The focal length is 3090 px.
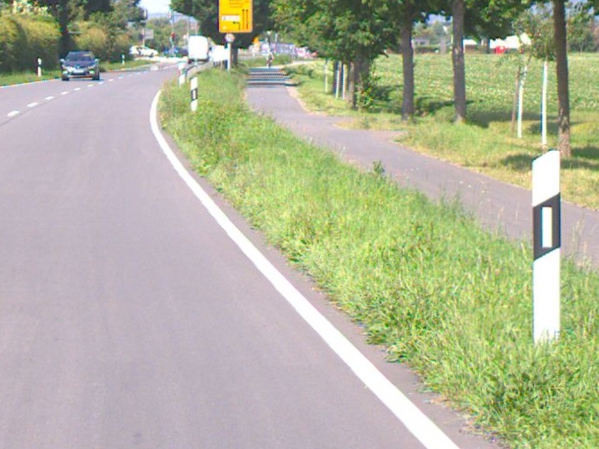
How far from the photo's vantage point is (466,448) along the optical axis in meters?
12.1

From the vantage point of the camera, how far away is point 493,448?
39.7 feet

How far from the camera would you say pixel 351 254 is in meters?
21.3

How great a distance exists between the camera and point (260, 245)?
25030mm

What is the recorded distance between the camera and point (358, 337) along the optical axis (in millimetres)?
16973

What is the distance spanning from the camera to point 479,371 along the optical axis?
1404 cm

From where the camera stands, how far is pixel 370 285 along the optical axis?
19138mm
